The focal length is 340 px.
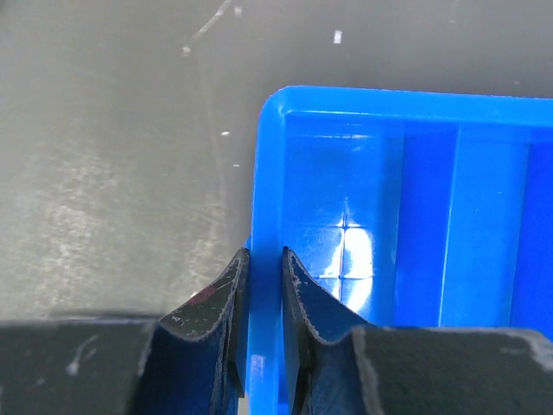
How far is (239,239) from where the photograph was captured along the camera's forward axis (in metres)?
0.216

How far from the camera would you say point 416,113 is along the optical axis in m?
0.131

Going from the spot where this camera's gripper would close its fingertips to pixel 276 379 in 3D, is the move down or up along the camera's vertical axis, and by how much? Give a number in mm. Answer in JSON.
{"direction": "down", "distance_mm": 50}

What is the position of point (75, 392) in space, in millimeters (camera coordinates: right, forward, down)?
(-18, 30, 16)

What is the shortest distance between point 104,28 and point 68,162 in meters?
0.082

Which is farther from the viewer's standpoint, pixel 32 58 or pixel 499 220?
pixel 499 220

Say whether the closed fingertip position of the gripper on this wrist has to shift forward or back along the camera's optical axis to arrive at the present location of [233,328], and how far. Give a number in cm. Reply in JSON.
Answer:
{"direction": "back", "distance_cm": 7.9}

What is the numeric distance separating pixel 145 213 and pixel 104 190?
29 millimetres

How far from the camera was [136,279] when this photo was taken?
0.709 feet

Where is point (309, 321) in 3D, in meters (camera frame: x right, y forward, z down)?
(0.007, 0.076, 0.025)

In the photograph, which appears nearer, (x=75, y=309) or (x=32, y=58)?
(x=32, y=58)

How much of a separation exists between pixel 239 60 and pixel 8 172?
0.156m

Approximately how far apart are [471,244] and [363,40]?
146mm

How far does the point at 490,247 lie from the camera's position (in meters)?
0.219

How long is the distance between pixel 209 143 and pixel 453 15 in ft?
0.554

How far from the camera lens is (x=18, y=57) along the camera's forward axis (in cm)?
19.5

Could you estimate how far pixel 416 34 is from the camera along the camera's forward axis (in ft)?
0.674

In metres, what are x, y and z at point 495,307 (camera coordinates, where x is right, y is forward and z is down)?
(0.146, 0.223, 0.064)

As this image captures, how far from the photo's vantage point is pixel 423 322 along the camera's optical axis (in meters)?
0.195

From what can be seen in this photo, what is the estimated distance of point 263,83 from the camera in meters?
0.205

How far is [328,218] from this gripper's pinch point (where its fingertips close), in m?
0.076

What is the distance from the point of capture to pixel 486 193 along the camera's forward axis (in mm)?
214

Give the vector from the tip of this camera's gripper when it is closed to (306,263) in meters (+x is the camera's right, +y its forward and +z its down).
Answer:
(0.023, 0.066, 0.013)

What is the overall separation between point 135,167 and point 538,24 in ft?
0.870
